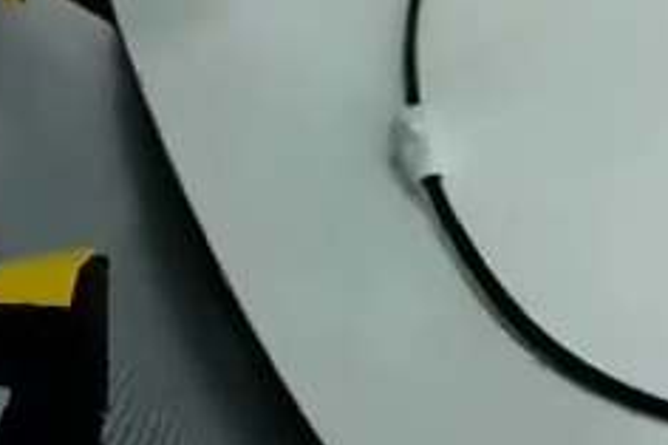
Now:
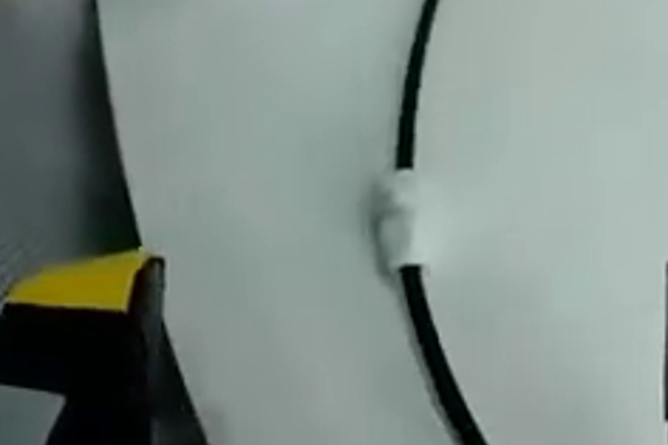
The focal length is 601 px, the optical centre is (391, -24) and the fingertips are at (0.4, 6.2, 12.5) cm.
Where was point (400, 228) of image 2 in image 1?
[417, 149]
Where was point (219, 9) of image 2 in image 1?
[225, 39]
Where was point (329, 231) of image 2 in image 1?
[357, 168]
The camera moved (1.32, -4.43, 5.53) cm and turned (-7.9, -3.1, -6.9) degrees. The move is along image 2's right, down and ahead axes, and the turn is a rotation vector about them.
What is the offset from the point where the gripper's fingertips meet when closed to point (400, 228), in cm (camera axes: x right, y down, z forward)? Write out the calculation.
In image 1: (417, 149)
Lens distortion: significant, but it mostly cancels in the depth
Without the rotation = (417, 149) rotated by (7.9, 3.1, 6.9) degrees = (433, 66)
Shift in y = 66 - 228 = -162 px
Pixels from centre = 66 - (-24) = 90 px
Depth = (focal length × move down - pixels from centre × move ahead) / shift = (601 × (-4.43) - 90 × 5.53) / (-162) = (-2662.43 - 497.7) / (-162) = -3160.13 / (-162) = 19.5 cm
Right of the camera ≈ 0.3 cm
Down from the camera ≈ 8.7 cm
Offset = (right, down, depth) - fingertips = (0.3, 8.7, 19.5) - (0.4, 6.2, 12.5) = (-0.1, 2.5, 7.0) cm
Is that point where the fingertips would close? no
